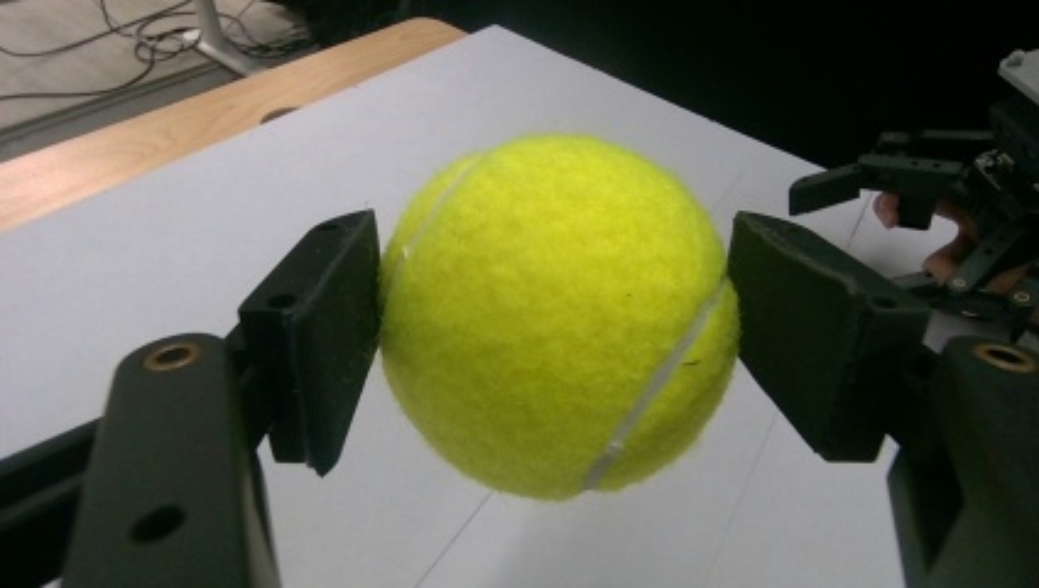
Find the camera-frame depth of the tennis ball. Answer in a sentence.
It's roughly 86 mm from the lens.
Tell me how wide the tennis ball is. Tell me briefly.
Around 66 mm, I'd say.
